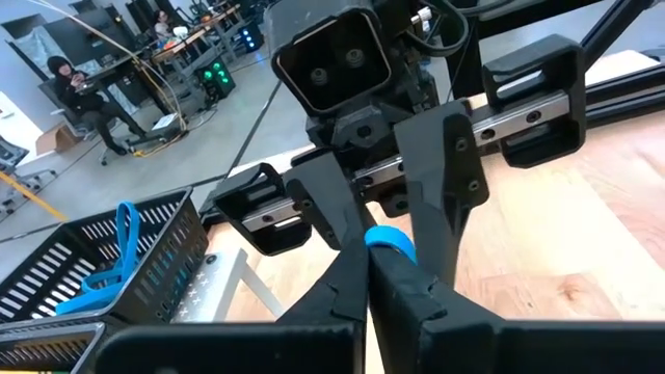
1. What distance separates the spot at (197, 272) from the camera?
26.4 cm
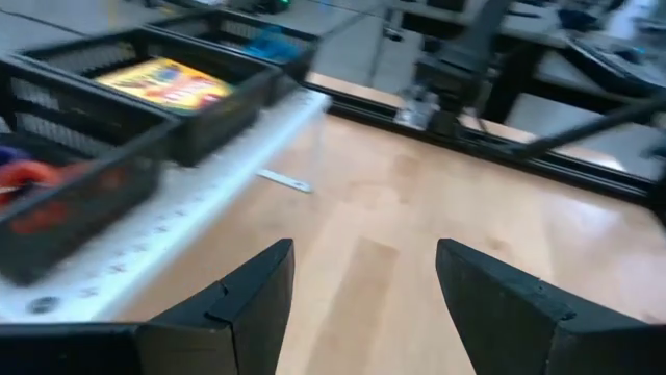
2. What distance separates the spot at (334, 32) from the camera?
401.7 cm
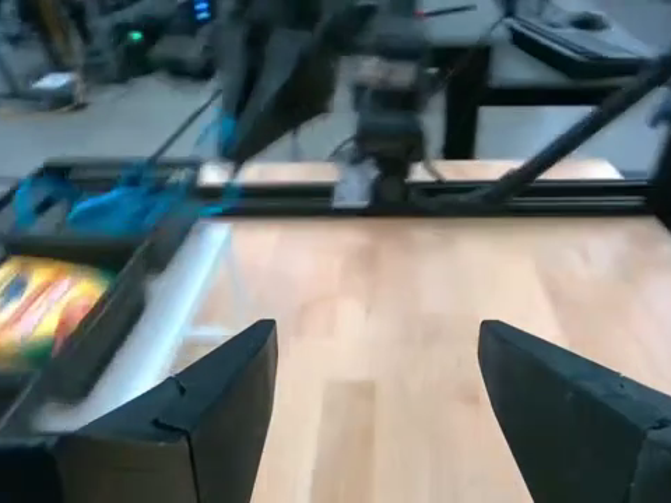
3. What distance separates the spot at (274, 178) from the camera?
74.8 cm
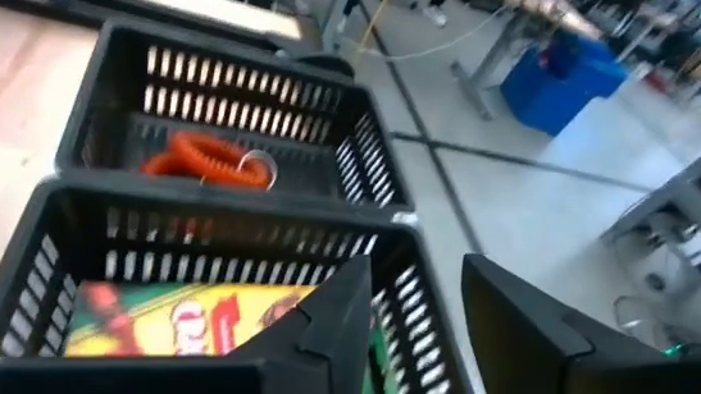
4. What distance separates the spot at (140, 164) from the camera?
22.7 cm
